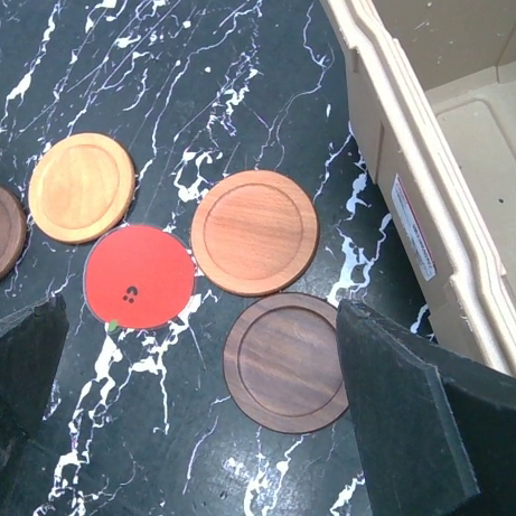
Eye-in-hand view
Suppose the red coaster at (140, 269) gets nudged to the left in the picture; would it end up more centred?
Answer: No.
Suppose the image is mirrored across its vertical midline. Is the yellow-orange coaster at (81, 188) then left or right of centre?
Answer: Right.
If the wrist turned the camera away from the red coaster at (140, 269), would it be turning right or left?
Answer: Right.
